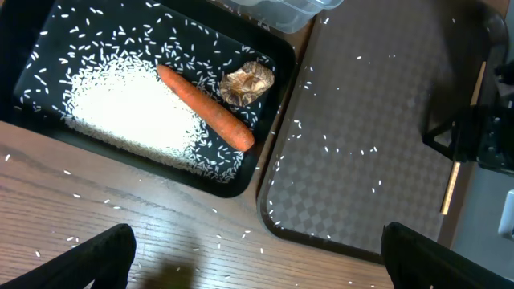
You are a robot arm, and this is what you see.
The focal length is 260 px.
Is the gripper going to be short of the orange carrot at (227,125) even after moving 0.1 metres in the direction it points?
Yep

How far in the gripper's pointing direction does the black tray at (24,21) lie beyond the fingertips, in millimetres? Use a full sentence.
Depth-wise, along the approach, the black tray at (24,21) lies in front of the fingers by 211 millimetres.

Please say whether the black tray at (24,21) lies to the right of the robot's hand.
Nope

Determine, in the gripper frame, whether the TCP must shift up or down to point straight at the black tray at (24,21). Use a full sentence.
To aim directly at the black tray at (24,21), the end effector must shift, in its own frame, up.

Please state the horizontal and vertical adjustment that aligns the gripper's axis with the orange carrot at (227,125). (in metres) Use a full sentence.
The sideways and vertical offset from the gripper's axis to the orange carrot at (227,125) is 0.034 metres left and 0.036 metres down.

